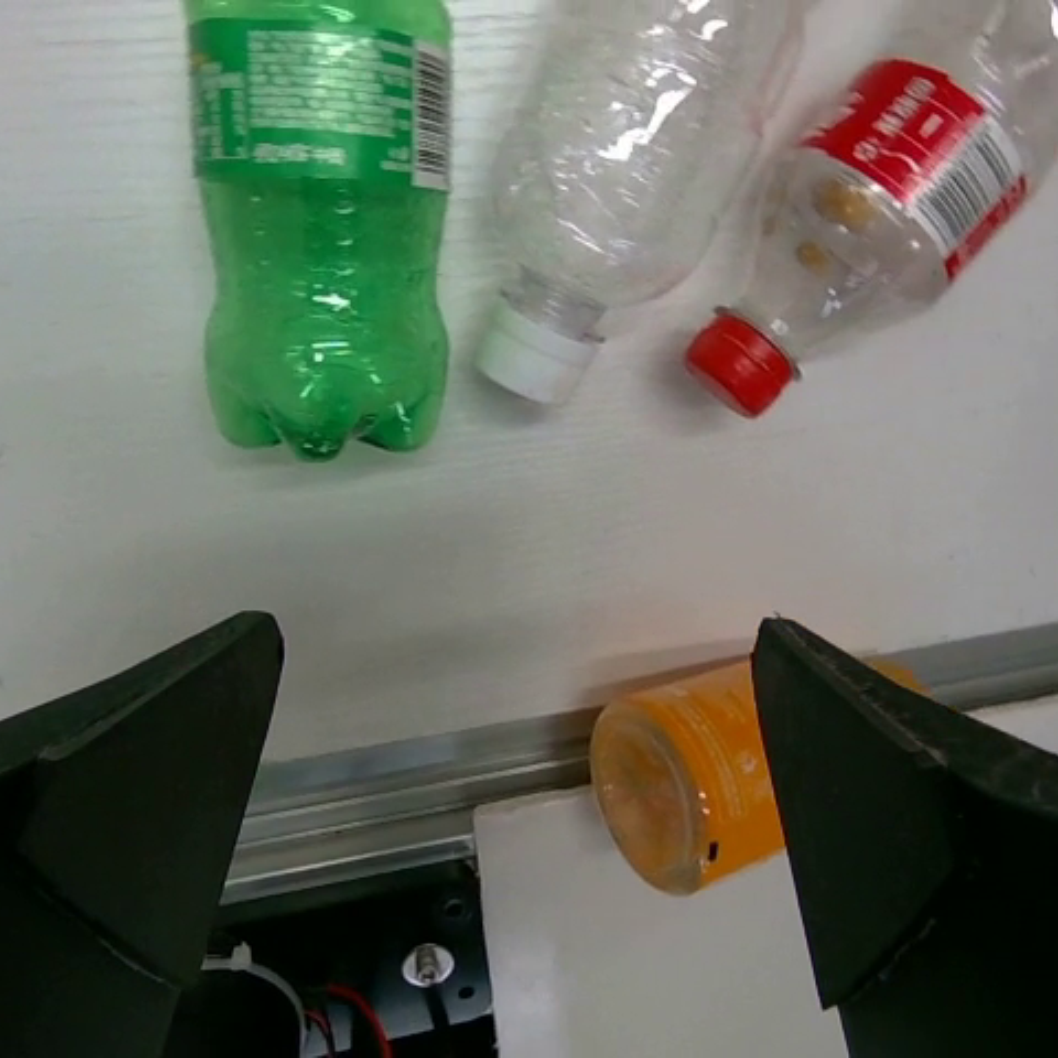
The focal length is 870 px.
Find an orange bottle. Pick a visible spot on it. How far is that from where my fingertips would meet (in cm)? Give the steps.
Where the fingertips would meet: pixel (512, 635), depth ≈ 14.9 cm
Orange bottle: pixel (679, 772), depth ≈ 25.5 cm
Ahead = object depth − fingertip depth = 25.5 − 14.9 = 10.6 cm
Right of the fingertips ≈ 4.6 cm
Down from the fingertips ≈ 5.3 cm
Distance = √(ahead² + right² + down²) = √(10.6² + 4.6² + 5.3²) = 12.7 cm
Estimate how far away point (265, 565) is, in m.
0.273
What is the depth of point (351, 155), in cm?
18.9
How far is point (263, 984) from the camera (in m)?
0.294
